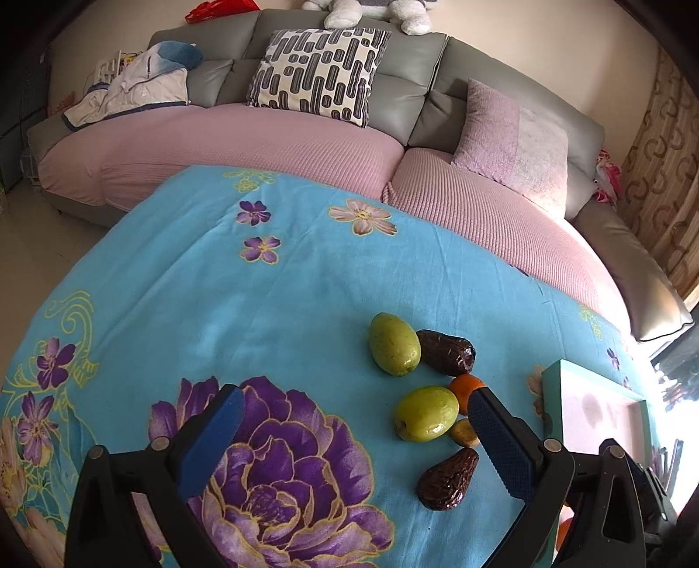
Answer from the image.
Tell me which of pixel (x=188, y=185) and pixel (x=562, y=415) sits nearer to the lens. pixel (x=562, y=415)
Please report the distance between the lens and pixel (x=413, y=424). 0.159 metres
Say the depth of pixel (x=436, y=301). 0.268 metres
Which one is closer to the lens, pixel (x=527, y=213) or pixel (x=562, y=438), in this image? pixel (x=562, y=438)
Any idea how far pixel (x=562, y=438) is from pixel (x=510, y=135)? 0.766 metres
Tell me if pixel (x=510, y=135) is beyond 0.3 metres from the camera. yep
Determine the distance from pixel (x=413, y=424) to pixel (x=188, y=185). 0.379 metres
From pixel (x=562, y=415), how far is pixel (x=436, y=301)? 0.175 metres
